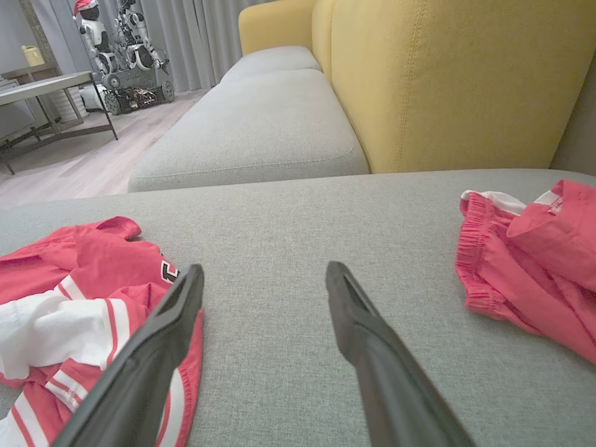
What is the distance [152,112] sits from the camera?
2873 millimetres

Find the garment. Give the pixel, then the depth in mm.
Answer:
(61, 298), 222 mm

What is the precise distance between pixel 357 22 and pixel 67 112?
10.304 feet

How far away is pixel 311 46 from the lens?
103.03 inches

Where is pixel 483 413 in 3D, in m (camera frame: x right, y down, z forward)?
(0.116, 0.119, 0.193)

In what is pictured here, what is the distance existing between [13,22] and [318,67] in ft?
9.919

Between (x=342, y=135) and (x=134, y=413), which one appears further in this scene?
(x=342, y=135)

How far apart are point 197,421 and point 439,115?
0.574 m

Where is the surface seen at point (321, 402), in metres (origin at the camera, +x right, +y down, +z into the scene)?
(0.016, 0.122, 0.201)

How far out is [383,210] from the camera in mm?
383

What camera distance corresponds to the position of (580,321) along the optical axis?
216 mm

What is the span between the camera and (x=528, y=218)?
26.5 cm

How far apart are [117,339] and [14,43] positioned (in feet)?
12.574

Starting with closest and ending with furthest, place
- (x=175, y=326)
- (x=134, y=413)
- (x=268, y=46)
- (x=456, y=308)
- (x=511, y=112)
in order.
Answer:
(x=134, y=413) → (x=175, y=326) → (x=456, y=308) → (x=511, y=112) → (x=268, y=46)

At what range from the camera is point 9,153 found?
222.2 cm

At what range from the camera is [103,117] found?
9.653 ft

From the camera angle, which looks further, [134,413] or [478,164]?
[478,164]

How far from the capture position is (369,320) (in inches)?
3.25
